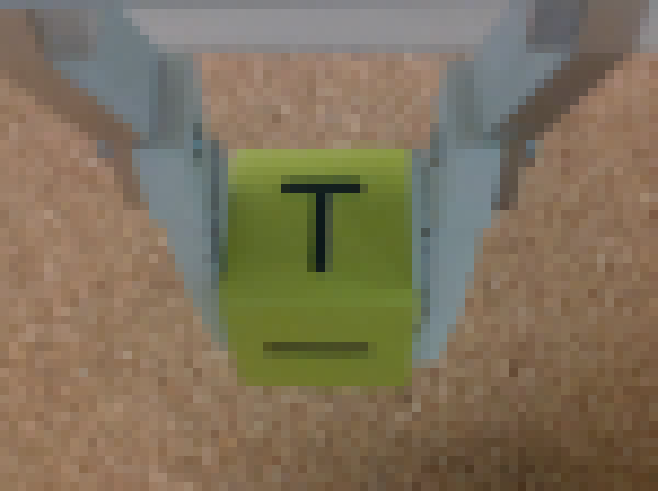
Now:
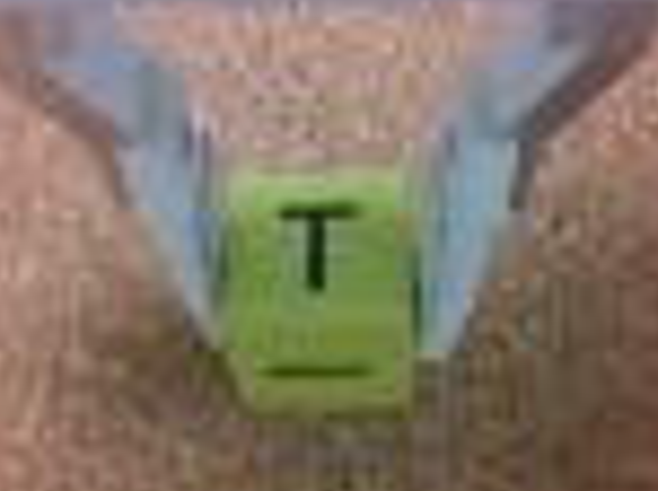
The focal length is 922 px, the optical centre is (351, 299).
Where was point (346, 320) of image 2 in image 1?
moved
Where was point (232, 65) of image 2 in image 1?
hidden
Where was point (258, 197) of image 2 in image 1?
moved
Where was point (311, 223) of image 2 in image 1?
moved
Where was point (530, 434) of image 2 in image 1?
out of view
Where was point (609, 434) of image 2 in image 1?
out of view
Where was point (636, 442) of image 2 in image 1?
out of view
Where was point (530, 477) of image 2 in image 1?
out of view
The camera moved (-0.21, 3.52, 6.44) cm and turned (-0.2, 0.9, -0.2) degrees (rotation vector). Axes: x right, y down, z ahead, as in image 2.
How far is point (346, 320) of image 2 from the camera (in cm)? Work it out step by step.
In image 1: it moved, so can't triangulate
Estimated depth: about 16.1 cm
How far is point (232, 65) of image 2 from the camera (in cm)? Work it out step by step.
In image 1: hidden, so can't triangulate
Estimated depth: about 24.3 cm
